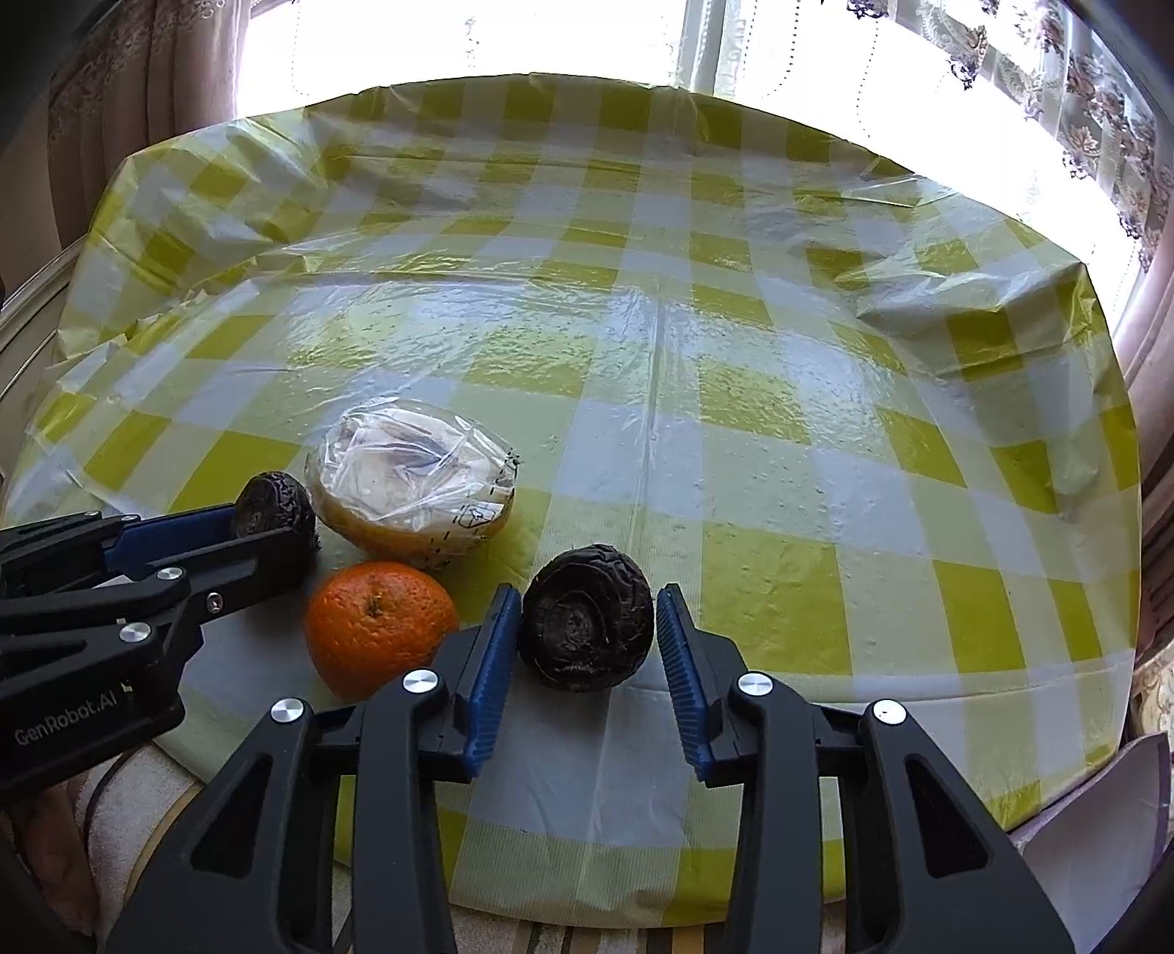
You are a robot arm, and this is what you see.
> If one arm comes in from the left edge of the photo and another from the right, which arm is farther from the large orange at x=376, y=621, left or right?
right
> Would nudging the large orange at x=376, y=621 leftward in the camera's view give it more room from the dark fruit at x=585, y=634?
yes
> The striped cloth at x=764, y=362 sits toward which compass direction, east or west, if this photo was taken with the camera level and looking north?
east
